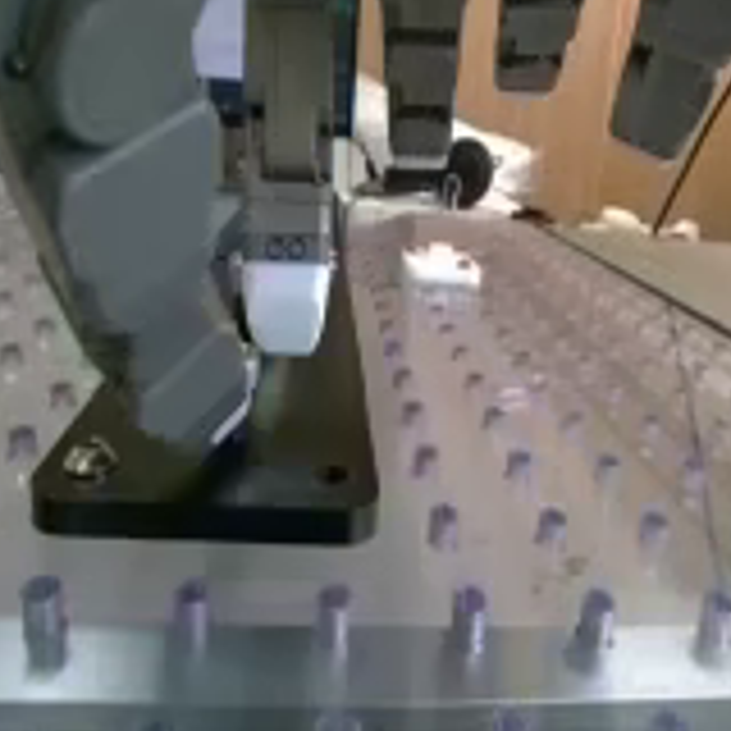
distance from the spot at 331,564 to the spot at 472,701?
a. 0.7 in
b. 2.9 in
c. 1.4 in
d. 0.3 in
c. 1.4 in
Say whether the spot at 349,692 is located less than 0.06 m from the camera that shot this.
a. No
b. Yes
a. No
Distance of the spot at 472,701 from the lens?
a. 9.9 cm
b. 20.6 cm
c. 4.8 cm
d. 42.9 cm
a. 9.9 cm
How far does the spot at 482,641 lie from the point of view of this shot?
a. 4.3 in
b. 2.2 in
a. 4.3 in
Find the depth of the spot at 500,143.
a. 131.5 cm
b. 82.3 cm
a. 131.5 cm
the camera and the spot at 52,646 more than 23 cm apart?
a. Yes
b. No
b. No
